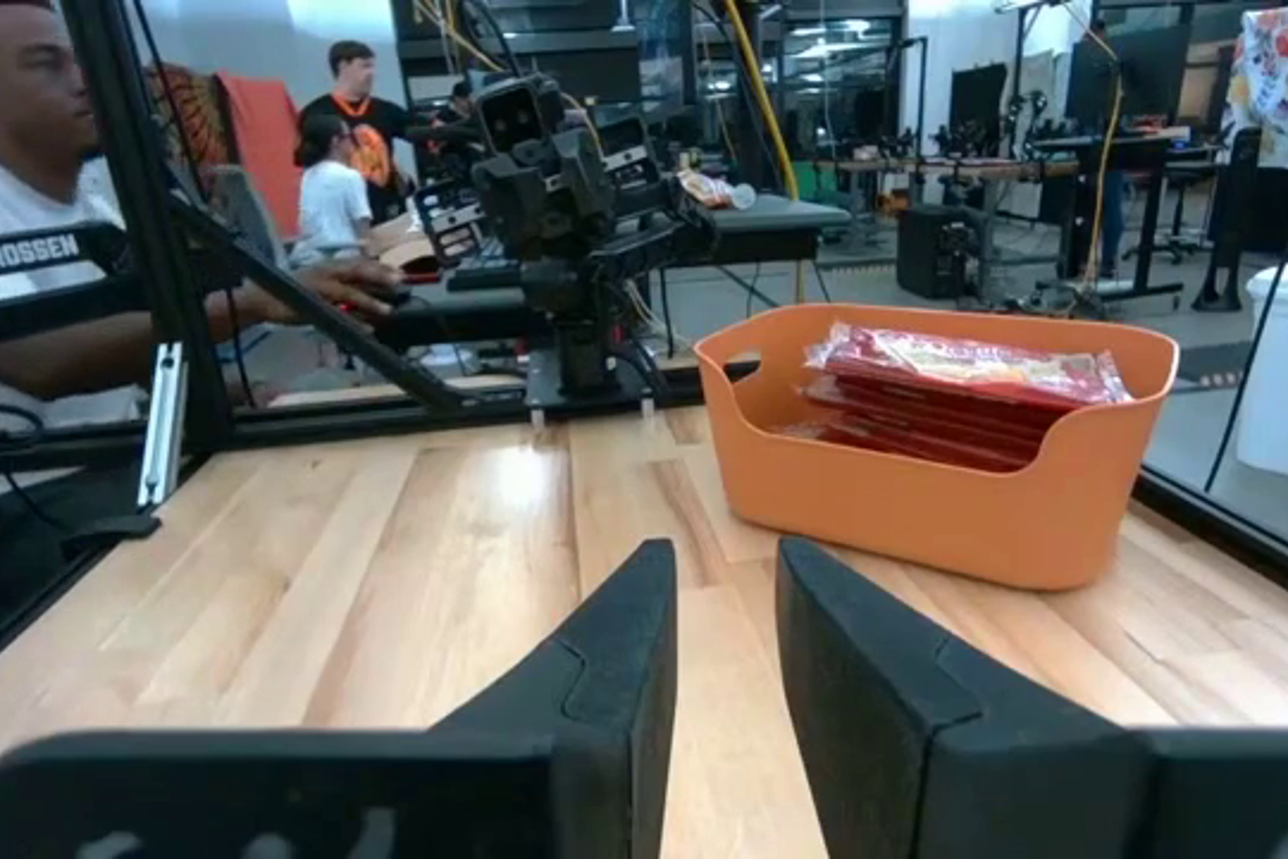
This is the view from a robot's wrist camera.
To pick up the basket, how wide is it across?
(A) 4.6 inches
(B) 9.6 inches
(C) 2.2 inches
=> (B) 9.6 inches
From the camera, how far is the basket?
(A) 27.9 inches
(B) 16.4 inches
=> (B) 16.4 inches
